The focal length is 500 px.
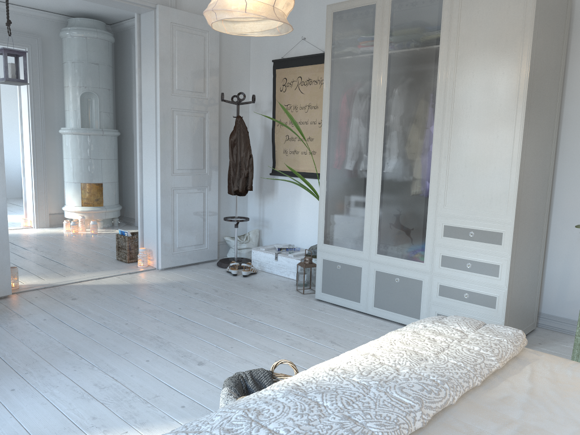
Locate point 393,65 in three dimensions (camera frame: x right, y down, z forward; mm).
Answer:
(1305, -2019, 6307)

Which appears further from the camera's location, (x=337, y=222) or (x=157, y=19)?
(x=337, y=222)

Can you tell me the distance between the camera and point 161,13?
433 cm

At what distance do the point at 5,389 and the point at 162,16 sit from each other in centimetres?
327

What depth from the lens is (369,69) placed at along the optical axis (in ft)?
21.6

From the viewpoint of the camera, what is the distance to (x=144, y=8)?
4.33 meters

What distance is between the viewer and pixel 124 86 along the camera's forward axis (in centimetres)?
716

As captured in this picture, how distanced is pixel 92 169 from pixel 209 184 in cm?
251

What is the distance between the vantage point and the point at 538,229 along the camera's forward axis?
318 centimetres

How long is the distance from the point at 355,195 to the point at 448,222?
330 cm

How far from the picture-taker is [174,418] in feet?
7.06

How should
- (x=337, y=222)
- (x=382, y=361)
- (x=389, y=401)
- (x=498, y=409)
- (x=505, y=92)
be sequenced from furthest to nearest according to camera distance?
(x=337, y=222) > (x=505, y=92) > (x=382, y=361) > (x=498, y=409) > (x=389, y=401)

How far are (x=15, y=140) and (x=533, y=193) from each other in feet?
33.1

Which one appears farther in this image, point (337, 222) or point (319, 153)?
point (337, 222)

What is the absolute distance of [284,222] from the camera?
5104 mm

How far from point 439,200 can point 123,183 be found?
18.0ft

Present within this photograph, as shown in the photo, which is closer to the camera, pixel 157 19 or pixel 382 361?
pixel 382 361

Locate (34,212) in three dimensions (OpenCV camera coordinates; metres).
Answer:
(-3.42, -0.19, 6.72)

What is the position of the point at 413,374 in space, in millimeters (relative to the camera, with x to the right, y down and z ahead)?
(305, 365, 1242)

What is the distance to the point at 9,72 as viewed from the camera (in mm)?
4827

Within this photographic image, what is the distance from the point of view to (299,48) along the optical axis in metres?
4.75

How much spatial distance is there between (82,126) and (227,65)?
2666mm

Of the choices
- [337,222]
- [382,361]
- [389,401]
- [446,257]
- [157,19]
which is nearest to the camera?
[389,401]
